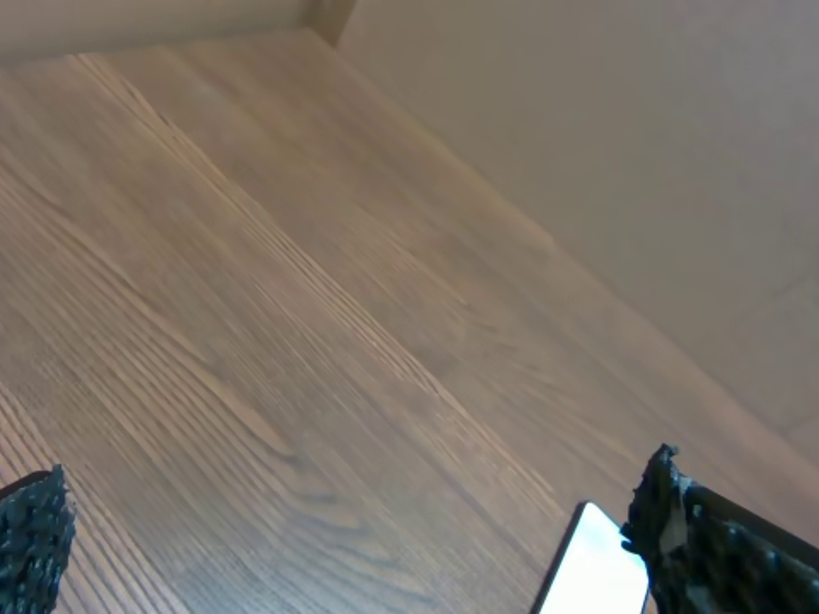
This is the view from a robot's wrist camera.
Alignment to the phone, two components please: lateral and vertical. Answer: right: 209 millimetres, then down: 314 millimetres
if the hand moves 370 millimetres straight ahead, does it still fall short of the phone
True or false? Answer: false
